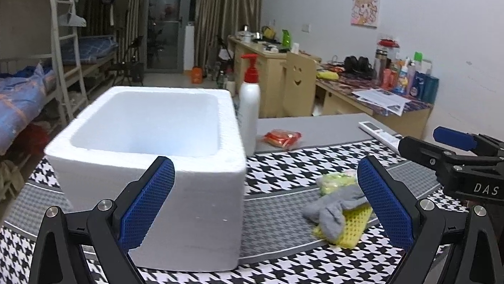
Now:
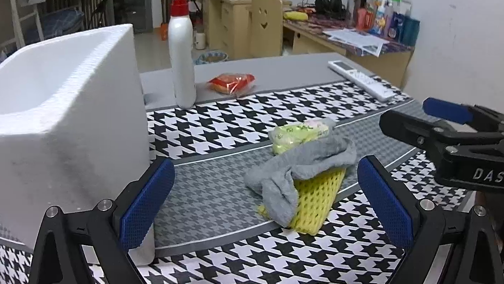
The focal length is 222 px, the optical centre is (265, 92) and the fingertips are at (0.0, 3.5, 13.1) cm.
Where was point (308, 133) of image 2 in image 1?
[348, 179]
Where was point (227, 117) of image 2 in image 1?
[282, 166]
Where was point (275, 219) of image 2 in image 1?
[327, 236]
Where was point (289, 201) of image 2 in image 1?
[339, 222]
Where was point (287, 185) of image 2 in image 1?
[338, 212]
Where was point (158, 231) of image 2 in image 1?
[239, 247]
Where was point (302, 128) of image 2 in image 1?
[343, 176]
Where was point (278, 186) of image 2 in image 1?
[331, 212]
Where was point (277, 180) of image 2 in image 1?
[331, 209]
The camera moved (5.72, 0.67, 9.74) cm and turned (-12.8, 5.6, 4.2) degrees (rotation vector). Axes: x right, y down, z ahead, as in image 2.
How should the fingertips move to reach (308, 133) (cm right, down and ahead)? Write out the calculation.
Same point in image 1: (348, 179)
Lens distortion: too large to triangulate
Estimated depth ≈ 26.9 cm
Right of the camera ≈ 5.4 cm
Down from the camera ≈ 5.0 cm
From the fingertips = (right, down, depth) - fingertips = (5.4, 5.0, 26.9) - (0.0, 3.5, 13.1) = (5.4, 1.5, 13.8) cm
Between the fingers? no
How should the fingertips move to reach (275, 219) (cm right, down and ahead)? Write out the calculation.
Same point in image 1: (327, 236)
Lens distortion: too large to triangulate
Estimated depth ≈ 17.4 cm
Right of the camera ≈ 0.9 cm
Down from the camera ≈ 11.2 cm
From the fingertips = (right, down, depth) - fingertips = (0.9, 11.2, 17.4) - (0.0, 3.5, 13.1) = (0.9, 7.7, 4.3) cm
Between the fingers? no
